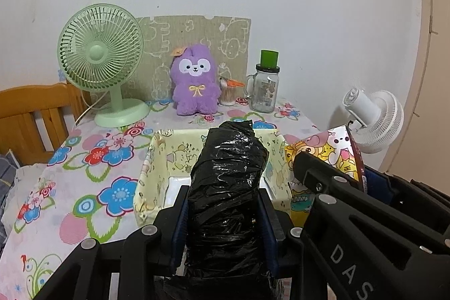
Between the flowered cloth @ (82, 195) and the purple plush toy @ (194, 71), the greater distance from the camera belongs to the purple plush toy.
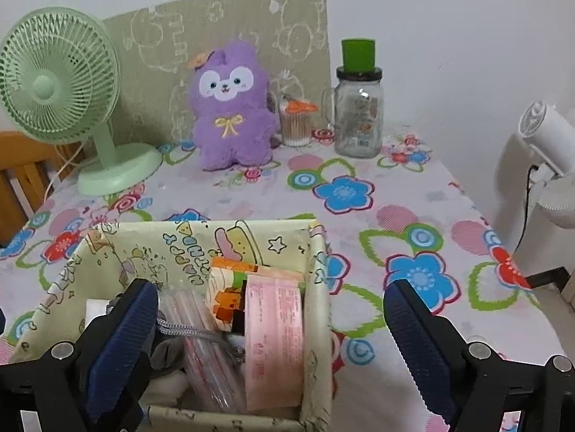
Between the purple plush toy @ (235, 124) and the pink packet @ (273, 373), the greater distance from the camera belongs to the purple plush toy.
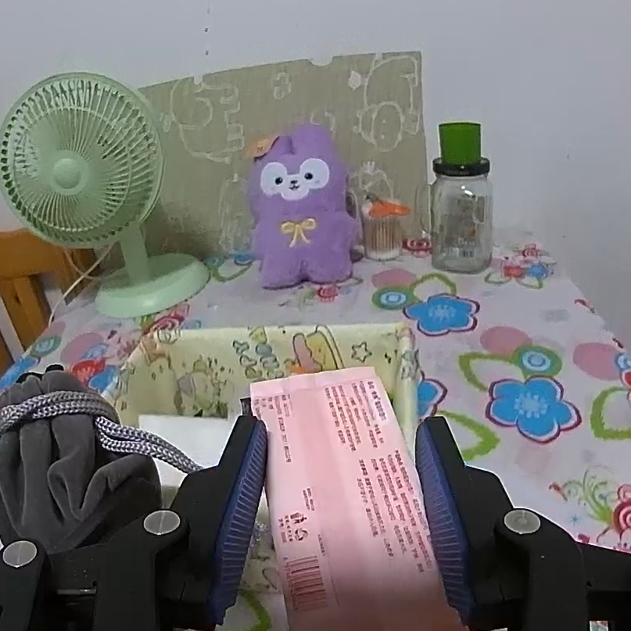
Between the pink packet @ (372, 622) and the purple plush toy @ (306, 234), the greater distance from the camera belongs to the purple plush toy.
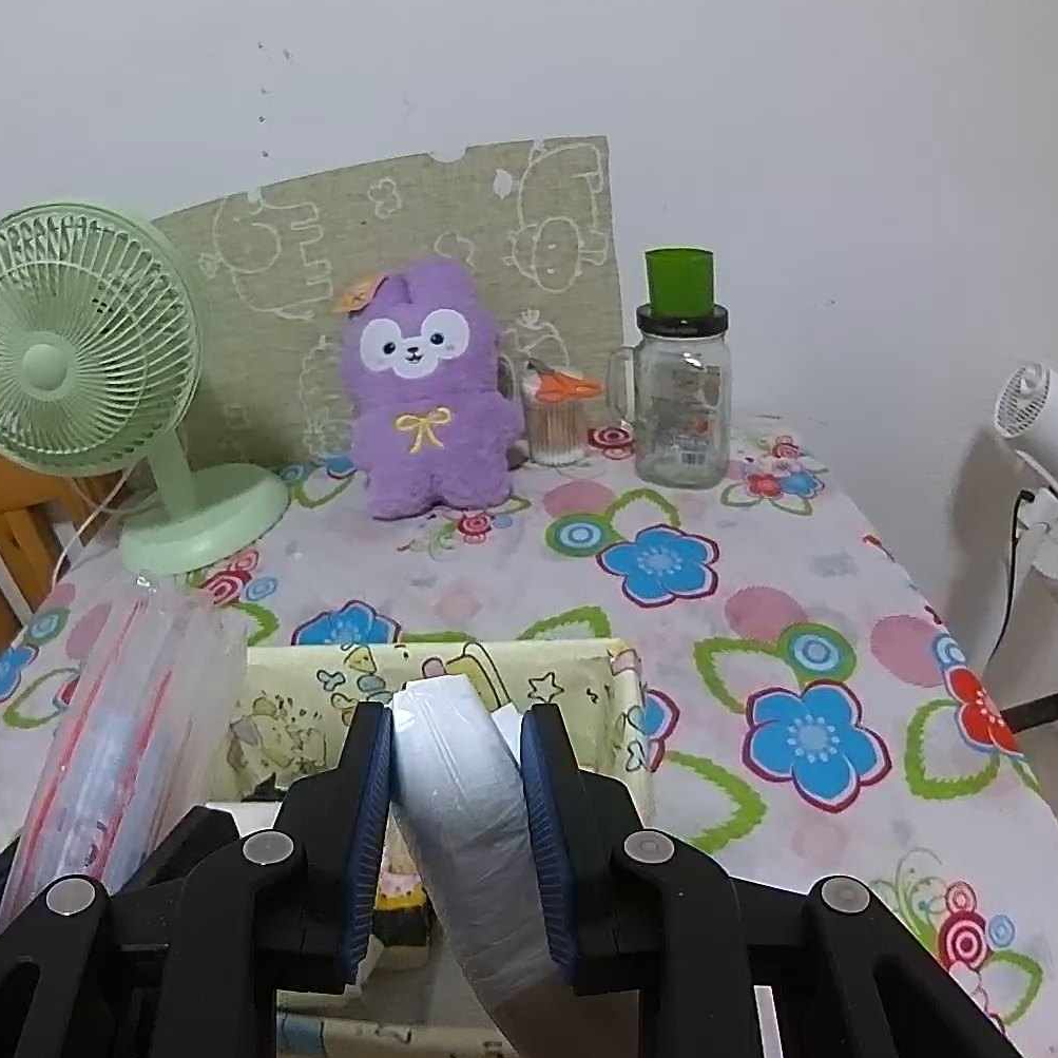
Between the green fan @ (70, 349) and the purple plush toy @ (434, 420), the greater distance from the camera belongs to the purple plush toy.
